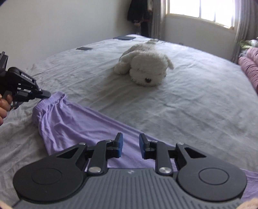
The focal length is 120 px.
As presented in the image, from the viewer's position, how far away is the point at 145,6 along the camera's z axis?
1656 mm

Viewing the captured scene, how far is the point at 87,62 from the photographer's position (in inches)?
23.76

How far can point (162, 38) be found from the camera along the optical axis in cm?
209.9

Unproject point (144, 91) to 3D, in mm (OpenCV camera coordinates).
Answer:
(43, -47, 362)

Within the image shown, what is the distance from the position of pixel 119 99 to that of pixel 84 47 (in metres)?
0.989

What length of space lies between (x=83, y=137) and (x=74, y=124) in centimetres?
4.6

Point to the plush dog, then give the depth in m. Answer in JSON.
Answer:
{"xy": [145, 67], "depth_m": 0.360}

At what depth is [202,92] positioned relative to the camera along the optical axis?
36.5cm

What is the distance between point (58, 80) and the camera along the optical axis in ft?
1.432

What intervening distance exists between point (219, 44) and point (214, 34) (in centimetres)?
21.4

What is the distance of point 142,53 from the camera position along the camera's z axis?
358 millimetres

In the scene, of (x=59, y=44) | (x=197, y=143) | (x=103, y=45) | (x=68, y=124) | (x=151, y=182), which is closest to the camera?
(x=151, y=182)

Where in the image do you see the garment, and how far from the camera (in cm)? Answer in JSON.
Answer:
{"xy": [84, 124], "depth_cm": 24.9}

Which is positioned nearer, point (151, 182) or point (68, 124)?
point (151, 182)

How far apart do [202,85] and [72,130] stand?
46.4cm

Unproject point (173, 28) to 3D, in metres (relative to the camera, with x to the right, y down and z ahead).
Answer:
(0.859, -1.549, 1.884)

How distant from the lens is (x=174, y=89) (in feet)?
1.234

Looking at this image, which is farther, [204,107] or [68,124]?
[204,107]

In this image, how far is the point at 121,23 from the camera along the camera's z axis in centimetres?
192.3
